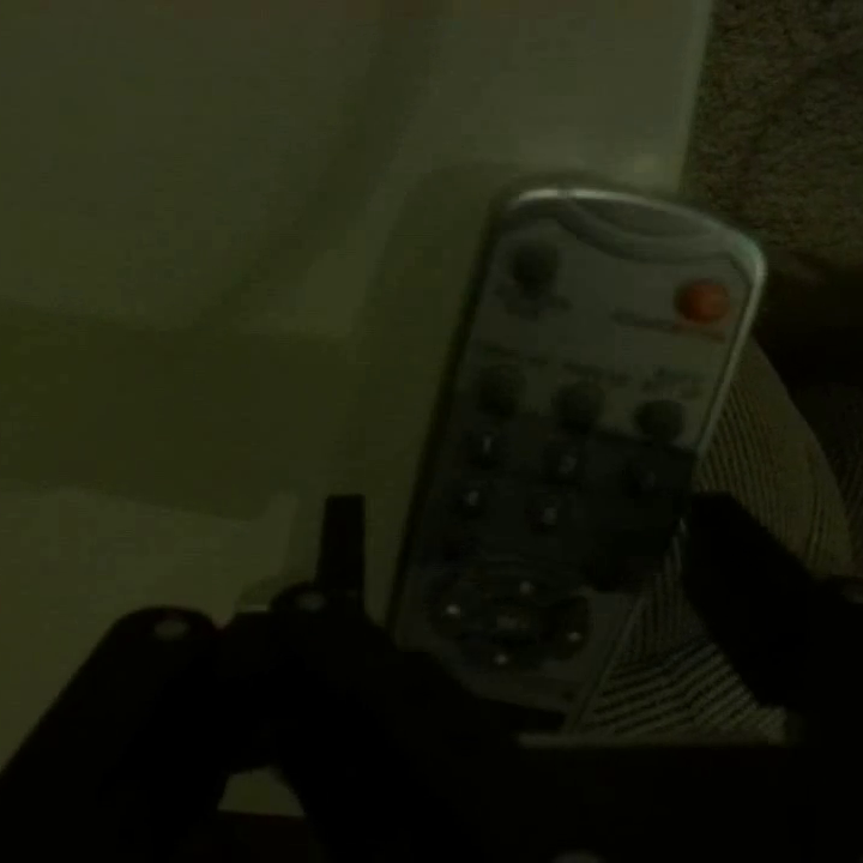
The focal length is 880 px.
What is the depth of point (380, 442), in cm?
17.4
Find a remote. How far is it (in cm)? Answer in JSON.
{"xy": [619, 283], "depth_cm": 14.5}
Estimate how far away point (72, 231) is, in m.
0.160
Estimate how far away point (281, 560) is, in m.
0.192
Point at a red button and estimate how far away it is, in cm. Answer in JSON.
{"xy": [704, 301], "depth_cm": 14.5}
